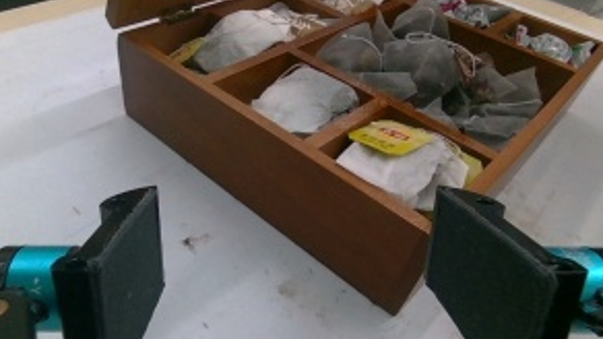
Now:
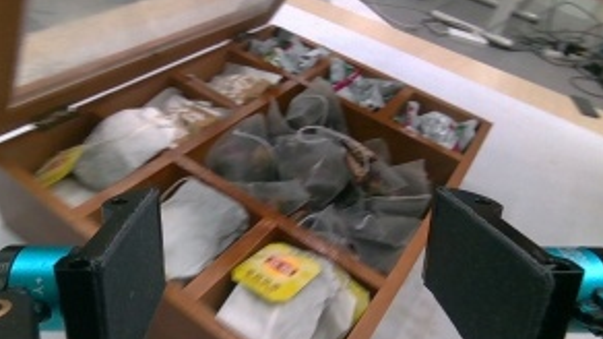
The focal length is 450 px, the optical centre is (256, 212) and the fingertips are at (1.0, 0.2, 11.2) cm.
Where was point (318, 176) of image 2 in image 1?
[426, 72]
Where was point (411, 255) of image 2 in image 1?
[524, 137]
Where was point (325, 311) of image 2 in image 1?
[437, 172]
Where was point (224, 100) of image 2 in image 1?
[332, 11]
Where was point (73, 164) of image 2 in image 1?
[195, 52]
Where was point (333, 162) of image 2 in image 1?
[442, 59]
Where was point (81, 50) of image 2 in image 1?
out of view
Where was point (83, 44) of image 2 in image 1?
out of view
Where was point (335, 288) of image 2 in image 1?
[447, 157]
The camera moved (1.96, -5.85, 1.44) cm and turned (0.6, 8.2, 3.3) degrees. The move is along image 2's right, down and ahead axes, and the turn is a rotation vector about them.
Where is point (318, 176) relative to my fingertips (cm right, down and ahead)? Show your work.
Same point in image 1: (426, 72)
Lens distortion: small
Corrected for the turn = (426, 72) rotated by (-0.6, -8.2, -3.3) degrees = (348, 75)
Shift in y = 75 - 176 = -101 px
Pixels from centre = 75 - 212 = -137 px
Depth = (focal length * move down - pixels from centre * move ahead) / shift = (450 * (-5.85) - (-137) * 1.44) / (-101) = (-2632.5 - (-197.28)) / (-101) = -2435.22 / (-101) = 24.1 cm
Right of the camera = (x - centre x) * depth / focal length = (318 - 256) * 24.1 / 450 = 3.3 cm
Down from the camera = (y - centre y) * depth / focal length = (176 - 212) * 24.1 / 450 = -1.9 cm
From the fingertips = (right, down, depth) - fingertips = (3.3, -1.9, 24.1) - (1.0, 0.2, 11.2) = (2.3, -2.1, 12.9) cm
Between the fingers? no
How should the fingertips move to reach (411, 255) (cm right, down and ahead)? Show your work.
Same point in image 1: (524, 137)
Lens distortion: small
Corrected for the turn = (524, 137) rotated by (-0.6, -8.2, -3.3) degrees = (439, 134)
Shift in y = 134 - 255 = -121 px
Pixels from centre = 134 - 212 = -78 px
Depth = (focal length * move down - pixels from centre * move ahead) / shift = (450 * (-5.85) - (-78) * 1.44) / (-121) = (-2632.5 - (-112.32)) / (-121) = -2520.18 / (-121) = 20.8 cm
Right of the camera = (x - centre x) * depth / focal length = (411 - 256) * 20.8 / 450 = 7.2 cm
Down from the camera = (y - centre y) * depth / focal length = (255 - 212) * 20.8 / 450 = 2.0 cm
From the fingertips = (right, down, depth) - fingertips = (7.2, 2.0, 20.8) - (1.0, 0.2, 11.2) = (6.2, 1.8, 9.6) cm
Between the fingers? no
